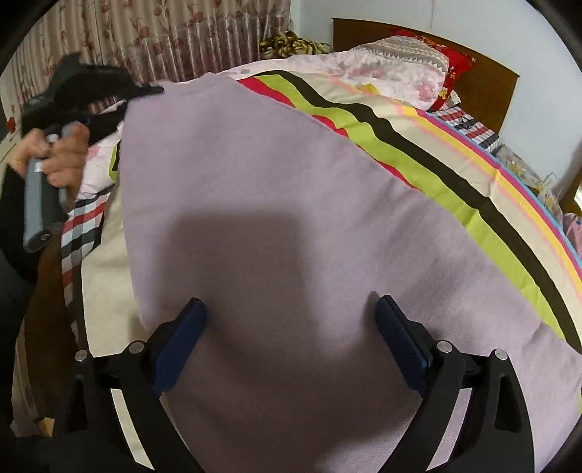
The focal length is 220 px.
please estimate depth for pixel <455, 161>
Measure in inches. 8.9
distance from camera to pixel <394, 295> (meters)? 0.105
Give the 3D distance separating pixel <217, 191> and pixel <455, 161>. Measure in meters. 0.290
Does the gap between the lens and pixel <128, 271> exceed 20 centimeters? no
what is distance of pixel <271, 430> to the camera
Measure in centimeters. 7.7
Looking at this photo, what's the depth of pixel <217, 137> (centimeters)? 16.5
